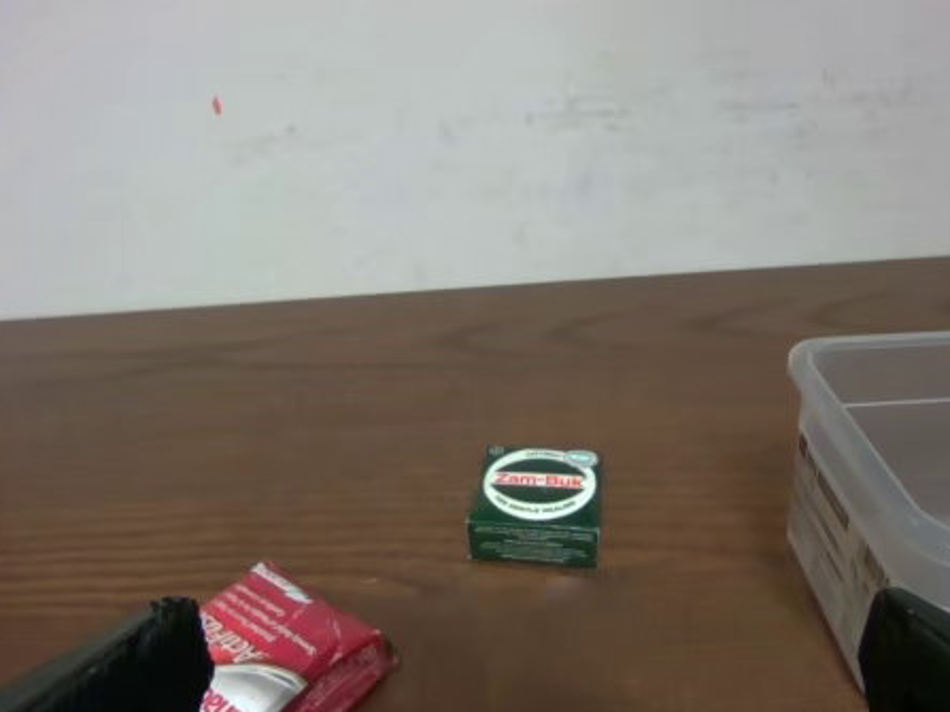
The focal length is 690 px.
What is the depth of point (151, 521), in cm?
37.4
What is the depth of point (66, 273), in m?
0.594
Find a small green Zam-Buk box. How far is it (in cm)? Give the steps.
Location: (534, 523)
Opposite edges: (475, 503), (601, 510)
Span in pixels = √((601 − 475)² + (510 − 503)²) = 126 px
Physical span ≈ 5.9 cm
Distance = focal length × physical span / span in pixels = 690 × 5.9 / 126 = 32.3 cm
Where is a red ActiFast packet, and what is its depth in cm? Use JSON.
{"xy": [302, 659], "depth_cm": 24.8}
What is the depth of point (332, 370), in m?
0.506
